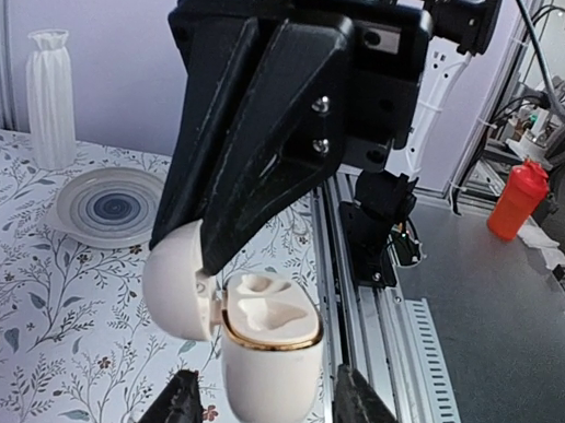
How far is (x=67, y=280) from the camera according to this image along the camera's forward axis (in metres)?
0.413

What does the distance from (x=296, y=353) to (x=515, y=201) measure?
764 mm

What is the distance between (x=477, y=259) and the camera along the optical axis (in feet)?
2.087

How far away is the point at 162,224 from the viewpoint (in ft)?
0.326

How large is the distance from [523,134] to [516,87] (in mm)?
656

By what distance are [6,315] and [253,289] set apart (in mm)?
414

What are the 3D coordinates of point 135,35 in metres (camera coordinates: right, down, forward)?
(-0.269, -0.322, 0.595)

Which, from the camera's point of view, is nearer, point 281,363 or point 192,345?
point 281,363

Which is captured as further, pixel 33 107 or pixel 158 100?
pixel 158 100

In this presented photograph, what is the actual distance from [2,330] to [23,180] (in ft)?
1.014

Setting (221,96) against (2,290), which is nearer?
(221,96)

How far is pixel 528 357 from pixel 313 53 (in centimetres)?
58.1

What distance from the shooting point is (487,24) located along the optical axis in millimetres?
367

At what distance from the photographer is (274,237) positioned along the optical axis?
57.3 cm

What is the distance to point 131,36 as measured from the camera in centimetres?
59.6

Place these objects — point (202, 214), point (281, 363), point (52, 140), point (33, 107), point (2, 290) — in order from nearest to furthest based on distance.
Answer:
point (281, 363) → point (202, 214) → point (2, 290) → point (33, 107) → point (52, 140)

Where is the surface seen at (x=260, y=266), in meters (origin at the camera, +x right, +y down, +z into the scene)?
(-0.031, 0.076, 0.516)

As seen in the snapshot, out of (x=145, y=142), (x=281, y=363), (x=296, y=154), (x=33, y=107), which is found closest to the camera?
(x=281, y=363)

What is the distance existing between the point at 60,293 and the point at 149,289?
0.410 m

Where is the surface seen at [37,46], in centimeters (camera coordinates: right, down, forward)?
(-37.5, -25.2, 44.8)

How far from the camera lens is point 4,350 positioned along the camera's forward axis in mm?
311

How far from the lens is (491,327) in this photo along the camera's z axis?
0.501m

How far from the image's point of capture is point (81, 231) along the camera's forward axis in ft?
1.545
